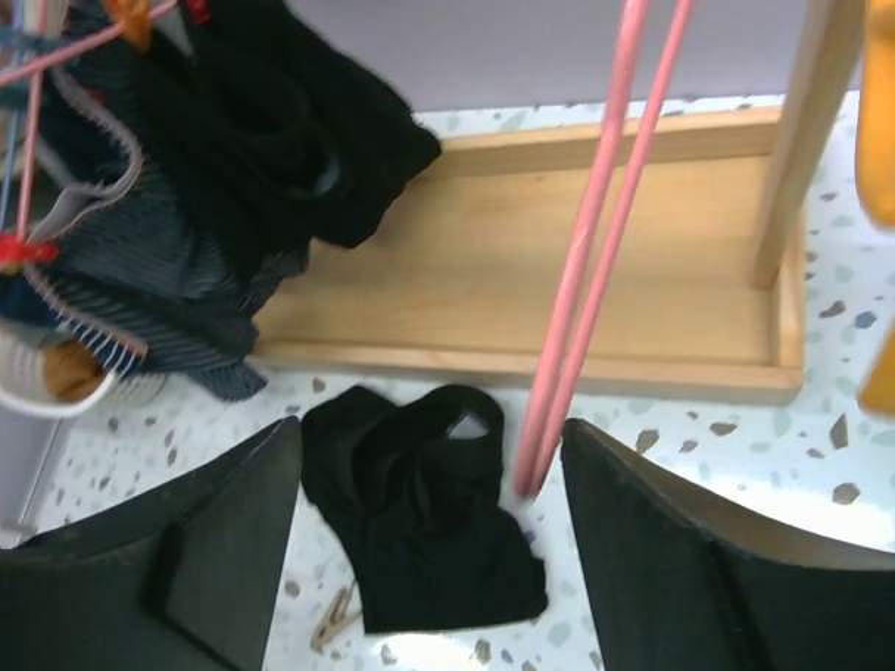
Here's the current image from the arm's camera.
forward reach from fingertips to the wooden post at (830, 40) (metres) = 0.164
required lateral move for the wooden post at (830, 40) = right
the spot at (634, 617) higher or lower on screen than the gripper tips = lower
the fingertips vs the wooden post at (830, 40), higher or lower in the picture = lower
